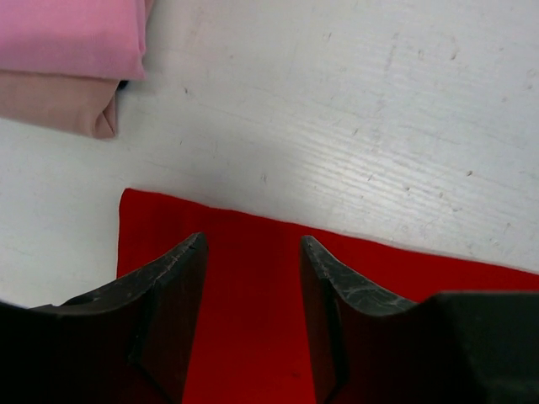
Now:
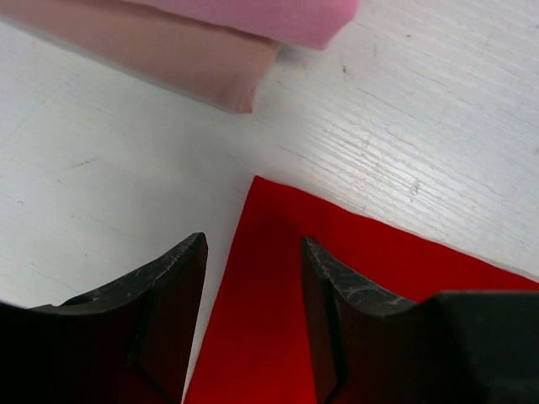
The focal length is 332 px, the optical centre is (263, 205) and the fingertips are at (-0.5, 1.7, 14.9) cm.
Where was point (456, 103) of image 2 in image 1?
[280, 103]
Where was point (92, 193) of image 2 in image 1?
out of view
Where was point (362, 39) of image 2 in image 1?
[195, 64]
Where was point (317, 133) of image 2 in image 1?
[174, 145]
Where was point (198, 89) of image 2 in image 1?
[56, 123]
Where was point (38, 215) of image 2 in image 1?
out of view
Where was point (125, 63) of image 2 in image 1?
out of view
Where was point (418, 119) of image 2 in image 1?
[253, 121]
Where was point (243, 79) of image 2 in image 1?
[87, 111]
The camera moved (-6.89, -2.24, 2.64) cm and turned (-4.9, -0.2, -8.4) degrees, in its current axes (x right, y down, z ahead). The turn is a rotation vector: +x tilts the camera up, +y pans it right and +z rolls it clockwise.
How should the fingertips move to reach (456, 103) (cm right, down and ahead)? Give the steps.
Match in image 1: (280, 103)
Lens distortion: small
With the camera's turn undone = (280, 103) rotated by (4.9, 0.2, 8.4) degrees = (299, 75)
Shift in x = 299 - 456 = -157 px
Pixels from centre = 299 - 263 = 36 px
Depth = (focal length * move right - pixels from centre * move ahead) / shift = (332 * (-6.89) - 36 * 2.64) / (-157) = (-2287.48 - 95.04) / (-157) = -2382.52 / (-157) = 15.2 cm
Right of the camera ~ 9.0 cm
Down from the camera ~ -4.7 cm
Offset = (right, down, depth) - fingertips = (9.0, -4.7, 15.2) - (-0.5, 1.7, 14.9) = (9.5, -6.4, 0.3) cm
Would the fingertips close on that exact spot? no
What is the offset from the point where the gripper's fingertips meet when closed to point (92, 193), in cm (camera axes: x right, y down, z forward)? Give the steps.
Match in image 1: out of view, so can't triangulate
Depth by eye ~ 17.0 cm
Right of the camera = (x - centre x) * depth / focal length = (92 - 263) * 17.0 / 332 = -8.8 cm
Down from the camera = (y - centre y) * depth / focal length = (193 - 205) * 17.0 / 332 = -0.6 cm
Offset = (right, down, depth) - fingertips = (-8.8, -0.6, 17.0) - (-0.5, 1.7, 14.9) = (-8.3, -2.3, 2.1) cm
Would the fingertips close on that exact spot? no
